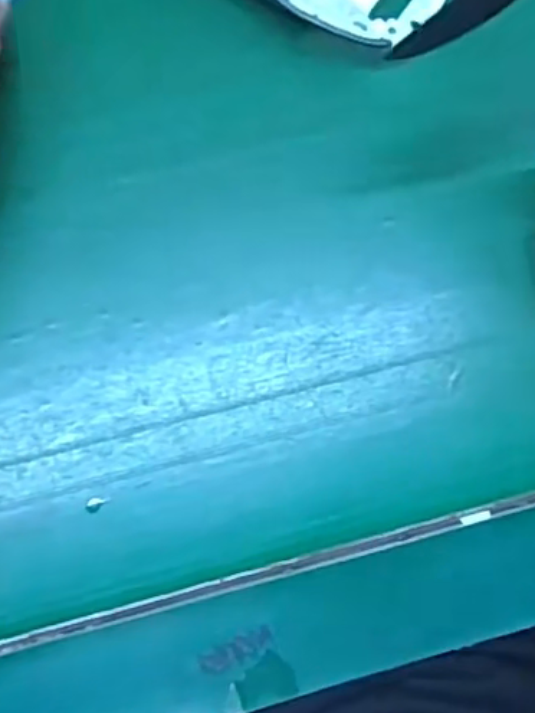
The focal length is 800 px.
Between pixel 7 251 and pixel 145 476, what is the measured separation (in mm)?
110

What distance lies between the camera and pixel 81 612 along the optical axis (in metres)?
0.34

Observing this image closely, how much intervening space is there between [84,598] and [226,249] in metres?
0.16

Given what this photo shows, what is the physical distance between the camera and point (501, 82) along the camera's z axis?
0.35 metres

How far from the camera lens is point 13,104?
0.37 metres

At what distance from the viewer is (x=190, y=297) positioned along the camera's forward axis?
35.4 centimetres

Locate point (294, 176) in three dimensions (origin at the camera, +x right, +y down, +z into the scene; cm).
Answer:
(1.4, -8.1, 36.7)

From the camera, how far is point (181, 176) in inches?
14.60

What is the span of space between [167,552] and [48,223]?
0.487ft

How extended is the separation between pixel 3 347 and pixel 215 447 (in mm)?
95

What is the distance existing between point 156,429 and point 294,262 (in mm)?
93

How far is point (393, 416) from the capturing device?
1.129ft

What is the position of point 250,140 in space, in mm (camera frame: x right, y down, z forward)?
(-6, -97, 373)

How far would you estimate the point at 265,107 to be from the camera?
1.229ft

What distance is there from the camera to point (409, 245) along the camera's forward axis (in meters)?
0.35

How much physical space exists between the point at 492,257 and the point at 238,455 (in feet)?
0.47

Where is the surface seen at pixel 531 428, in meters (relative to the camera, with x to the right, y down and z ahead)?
(0.118, 0.032, 0.344)

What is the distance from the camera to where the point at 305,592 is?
33.6 centimetres

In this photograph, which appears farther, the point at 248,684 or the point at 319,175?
the point at 319,175
